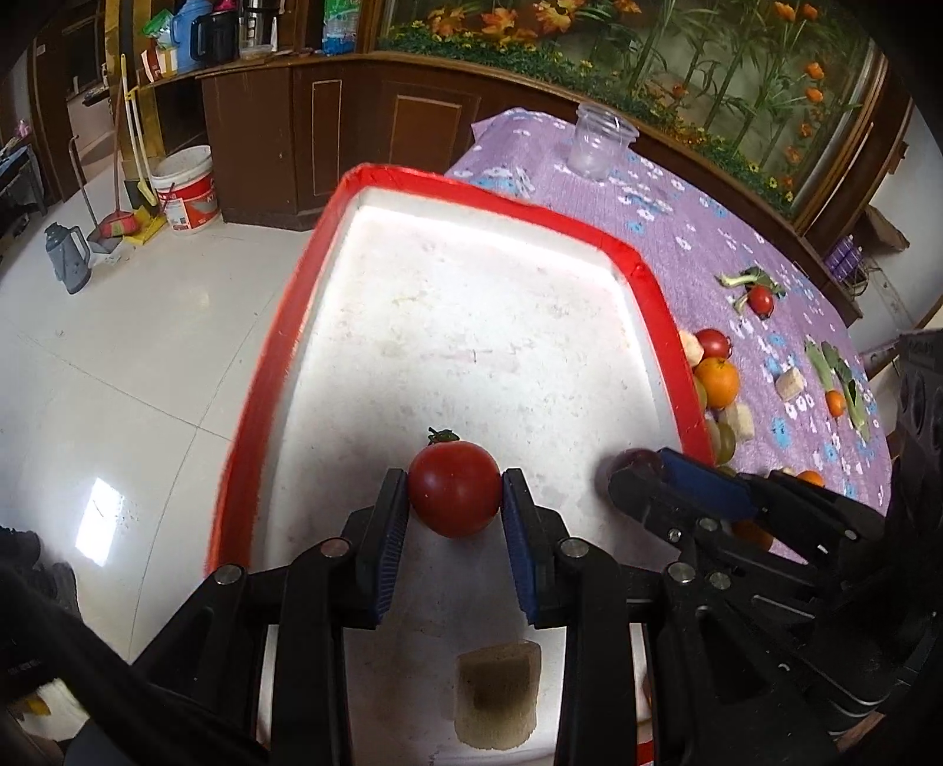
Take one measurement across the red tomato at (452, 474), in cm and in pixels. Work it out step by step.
Real span ~ 3.1 cm
Endpoints: (449, 440), (459, 537)
Span in the image = sqrt((459 - 449)**2 + (537 - 440)**2) = 98 px
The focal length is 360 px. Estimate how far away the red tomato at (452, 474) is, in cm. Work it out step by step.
Depth = focal length * real span / span in the image = 360 * 3.1 / 98 = 11.4 cm
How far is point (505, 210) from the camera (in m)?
0.21
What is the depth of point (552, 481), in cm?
15.0
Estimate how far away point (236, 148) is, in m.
0.97
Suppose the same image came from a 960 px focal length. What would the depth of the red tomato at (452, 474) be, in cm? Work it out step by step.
Depth = focal length * real span / span in the image = 960 * 3.1 / 98 = 30.4 cm
